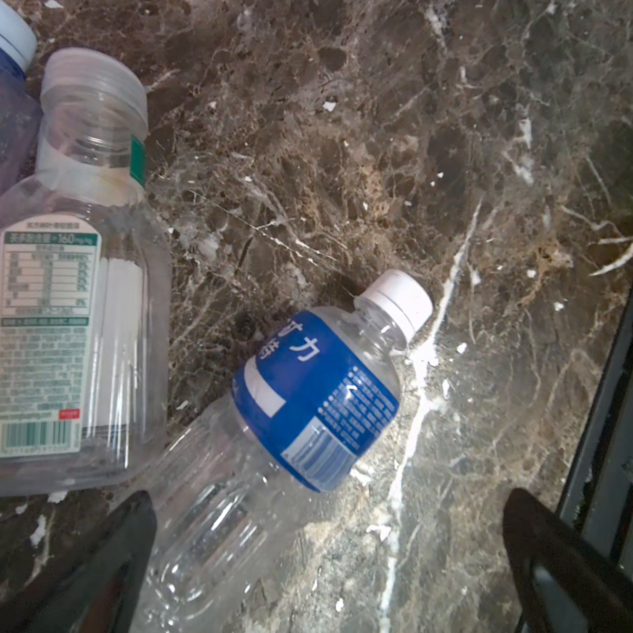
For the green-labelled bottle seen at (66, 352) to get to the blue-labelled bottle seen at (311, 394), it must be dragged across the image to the right.
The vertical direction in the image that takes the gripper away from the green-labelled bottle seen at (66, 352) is down.
